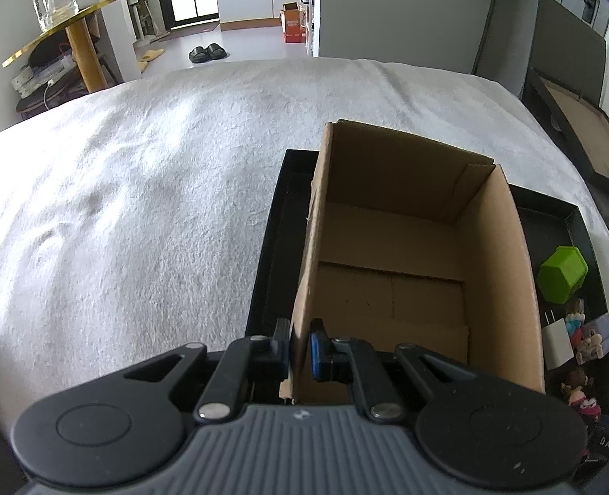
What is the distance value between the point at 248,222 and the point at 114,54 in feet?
5.273

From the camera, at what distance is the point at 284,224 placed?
0.877 ft

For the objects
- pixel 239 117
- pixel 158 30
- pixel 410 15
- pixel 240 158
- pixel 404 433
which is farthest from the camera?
pixel 158 30

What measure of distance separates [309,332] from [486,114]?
53.7cm

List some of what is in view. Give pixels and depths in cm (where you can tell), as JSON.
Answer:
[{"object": "white fuzzy blanket", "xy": [147, 189], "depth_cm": 31.4}, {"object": "open cardboard box", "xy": [414, 245], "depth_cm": 24.7}, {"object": "green hexagonal box", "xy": [563, 272]}, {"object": "white plug adapter", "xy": [556, 345]}, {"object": "shallow black tray", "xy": [270, 245], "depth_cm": 24.6}]

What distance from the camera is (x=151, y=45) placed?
1985 millimetres

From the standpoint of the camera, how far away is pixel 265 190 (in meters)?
0.309

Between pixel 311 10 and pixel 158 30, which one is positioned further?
pixel 158 30

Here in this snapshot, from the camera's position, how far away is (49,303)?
22.9 centimetres

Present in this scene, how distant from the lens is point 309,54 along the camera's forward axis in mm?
1530

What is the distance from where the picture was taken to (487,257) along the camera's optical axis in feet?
0.645

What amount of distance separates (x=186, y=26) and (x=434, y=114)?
3082 millimetres

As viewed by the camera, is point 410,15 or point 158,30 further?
point 158,30

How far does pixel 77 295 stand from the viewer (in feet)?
0.774

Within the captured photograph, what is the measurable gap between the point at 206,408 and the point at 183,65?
2123 millimetres

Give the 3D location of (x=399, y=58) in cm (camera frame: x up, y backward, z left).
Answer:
(101.4, -127.1, -50.9)

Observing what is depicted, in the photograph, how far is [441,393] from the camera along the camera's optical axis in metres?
0.061

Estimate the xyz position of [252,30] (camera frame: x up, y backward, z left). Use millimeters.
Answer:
(1847, -1958, 431)
